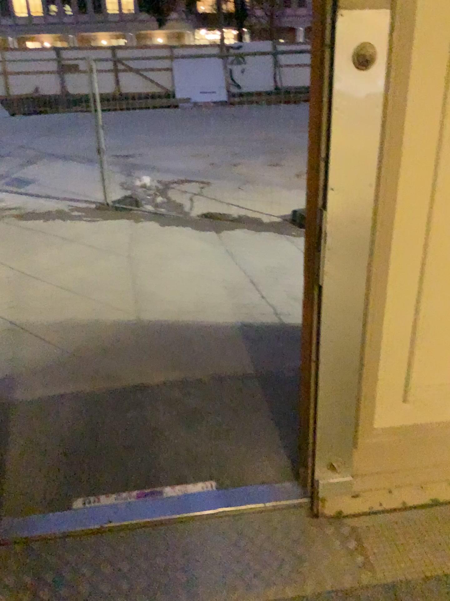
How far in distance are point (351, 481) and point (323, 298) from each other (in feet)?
2.46

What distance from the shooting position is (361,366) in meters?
1.58

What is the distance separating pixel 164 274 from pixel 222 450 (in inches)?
92.4

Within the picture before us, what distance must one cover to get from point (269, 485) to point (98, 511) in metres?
0.64

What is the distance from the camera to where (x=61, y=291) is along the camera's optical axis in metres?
4.02

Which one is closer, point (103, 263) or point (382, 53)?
point (382, 53)

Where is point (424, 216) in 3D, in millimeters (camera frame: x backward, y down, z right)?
(-1412, -221, 569)

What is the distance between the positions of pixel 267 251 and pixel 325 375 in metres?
3.12

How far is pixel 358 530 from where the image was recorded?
1.75 meters

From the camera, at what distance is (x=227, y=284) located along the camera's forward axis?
392 cm

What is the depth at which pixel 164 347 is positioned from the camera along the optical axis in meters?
2.96

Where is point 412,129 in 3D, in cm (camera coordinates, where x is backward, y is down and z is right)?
(-131, -43, 50)

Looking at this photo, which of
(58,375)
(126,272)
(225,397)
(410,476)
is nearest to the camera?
(410,476)

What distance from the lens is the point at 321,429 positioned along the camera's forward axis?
5.50 feet

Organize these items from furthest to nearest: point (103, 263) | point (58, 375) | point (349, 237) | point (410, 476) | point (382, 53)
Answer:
point (103, 263) → point (58, 375) → point (410, 476) → point (349, 237) → point (382, 53)

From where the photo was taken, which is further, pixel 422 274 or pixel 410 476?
pixel 410 476

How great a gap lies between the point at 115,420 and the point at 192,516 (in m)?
0.69

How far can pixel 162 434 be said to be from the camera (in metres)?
2.20

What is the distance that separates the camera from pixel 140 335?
3.14 metres

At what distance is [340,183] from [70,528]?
4.81 ft

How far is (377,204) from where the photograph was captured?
138 cm

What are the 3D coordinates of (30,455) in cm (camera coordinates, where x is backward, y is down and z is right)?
(-210, 68, -82)

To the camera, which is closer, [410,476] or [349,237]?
[349,237]
